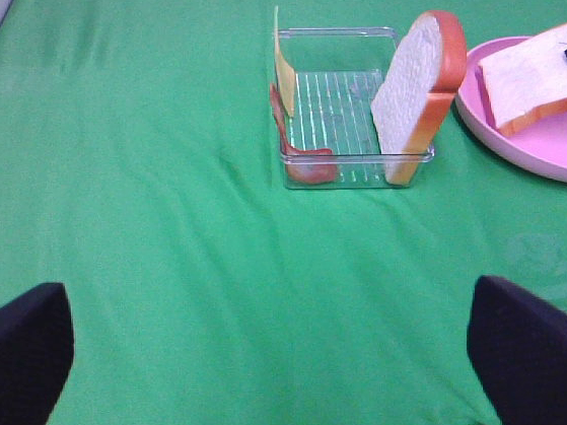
Relative to the camera, the point at (220,344) sits at a depth of 0.369 m.
As the crow flies, the point at (507,93) to the point at (74,79) is 0.456 m.
The point at (241,256) appears at a camera distance of 0.413 m.
Relative to the camera, the point at (507,93) sits at a depth of 0.515 m.
Measured in 3D, the distance from the point at (339,271) to the point at (373,25) is 0.357 m.
For the point at (373,25) versus the point at (339,271), closer to the camera is the point at (339,271).
The camera is separated from the point at (2,249) by 0.406 m.
